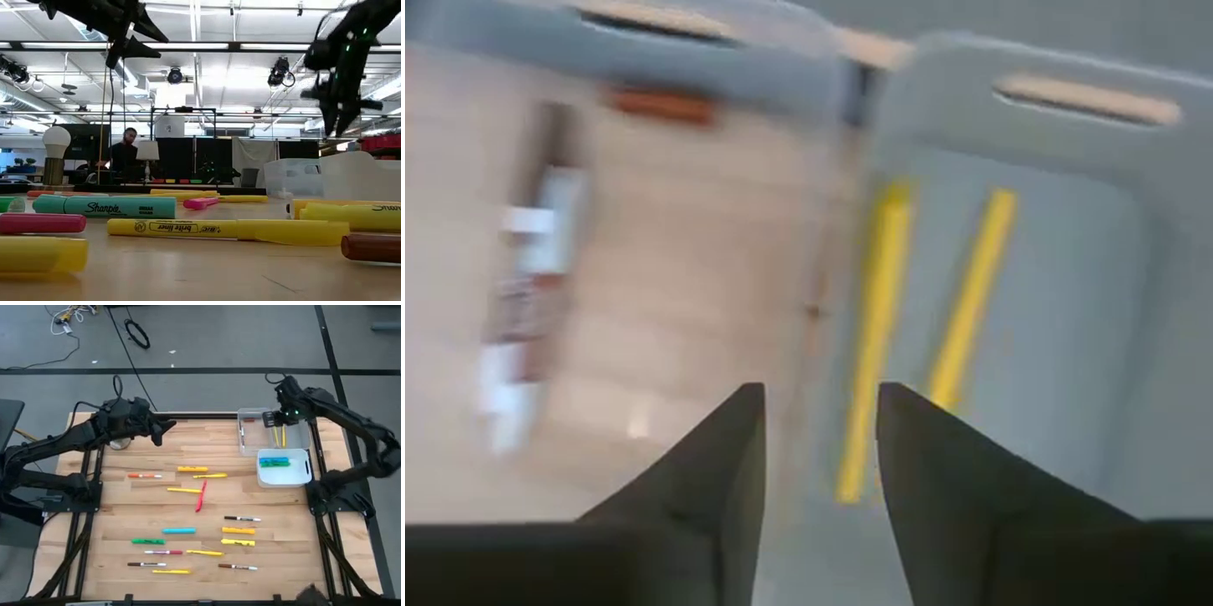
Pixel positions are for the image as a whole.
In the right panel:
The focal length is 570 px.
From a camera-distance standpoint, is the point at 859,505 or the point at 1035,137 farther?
the point at 859,505

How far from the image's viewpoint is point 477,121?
9.86 inches

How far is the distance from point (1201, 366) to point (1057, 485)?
0.169 meters

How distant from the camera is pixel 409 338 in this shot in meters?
0.248

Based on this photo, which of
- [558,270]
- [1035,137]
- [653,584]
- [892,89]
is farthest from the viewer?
[558,270]

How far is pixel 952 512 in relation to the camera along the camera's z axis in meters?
0.074

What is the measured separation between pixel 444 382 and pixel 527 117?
127 millimetres

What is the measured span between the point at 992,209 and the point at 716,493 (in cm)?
21.0

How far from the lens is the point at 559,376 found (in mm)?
247

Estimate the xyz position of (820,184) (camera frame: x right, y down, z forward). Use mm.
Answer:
(5, -51, 247)

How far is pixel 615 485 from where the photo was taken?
247 millimetres

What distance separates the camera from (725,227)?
9.77 inches

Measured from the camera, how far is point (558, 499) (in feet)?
0.810

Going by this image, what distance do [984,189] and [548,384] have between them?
0.209m

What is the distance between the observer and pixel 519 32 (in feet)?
0.781

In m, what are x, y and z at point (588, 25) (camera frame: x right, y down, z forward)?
(-0.079, -0.099, 0.197)

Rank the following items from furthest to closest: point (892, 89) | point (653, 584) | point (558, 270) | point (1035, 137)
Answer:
1. point (558, 270)
2. point (1035, 137)
3. point (892, 89)
4. point (653, 584)

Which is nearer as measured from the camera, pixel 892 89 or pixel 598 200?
pixel 892 89

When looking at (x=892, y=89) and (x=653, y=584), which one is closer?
(x=653, y=584)

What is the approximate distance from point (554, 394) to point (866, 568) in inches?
6.22

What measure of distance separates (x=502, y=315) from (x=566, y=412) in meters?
0.054

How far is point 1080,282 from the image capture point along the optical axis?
0.805 ft

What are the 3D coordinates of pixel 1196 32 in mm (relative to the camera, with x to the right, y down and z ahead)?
(160, -112, 245)
